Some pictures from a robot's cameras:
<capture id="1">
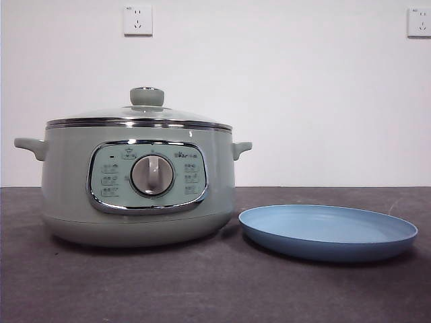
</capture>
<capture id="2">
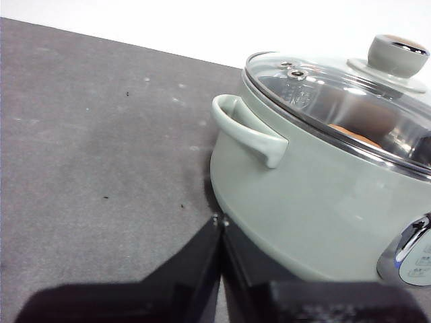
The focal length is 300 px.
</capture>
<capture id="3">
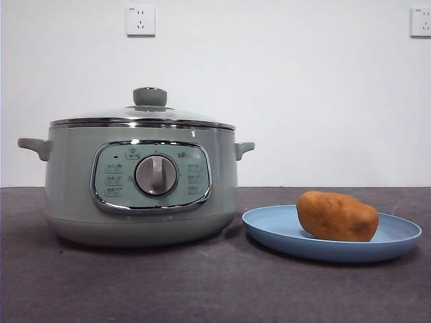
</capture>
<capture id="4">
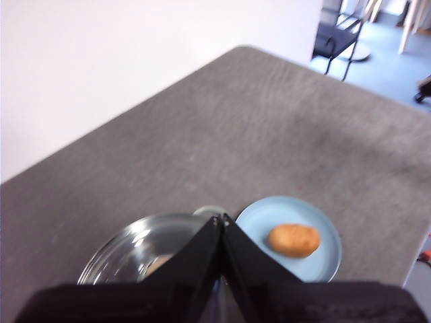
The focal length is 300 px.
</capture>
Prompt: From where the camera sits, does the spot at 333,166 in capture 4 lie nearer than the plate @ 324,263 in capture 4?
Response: No.

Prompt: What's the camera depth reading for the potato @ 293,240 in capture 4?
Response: 21.2 inches.

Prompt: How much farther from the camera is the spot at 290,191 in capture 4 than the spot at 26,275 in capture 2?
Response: 18.5 inches.

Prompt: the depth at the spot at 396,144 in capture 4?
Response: 30.7 inches.

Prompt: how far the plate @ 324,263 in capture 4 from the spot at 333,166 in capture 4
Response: 10.4 inches.

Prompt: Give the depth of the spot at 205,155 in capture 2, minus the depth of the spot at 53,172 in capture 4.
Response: -13.2 inches.

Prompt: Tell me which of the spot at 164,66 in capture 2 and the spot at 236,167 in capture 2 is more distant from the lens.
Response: The spot at 164,66 in capture 2.

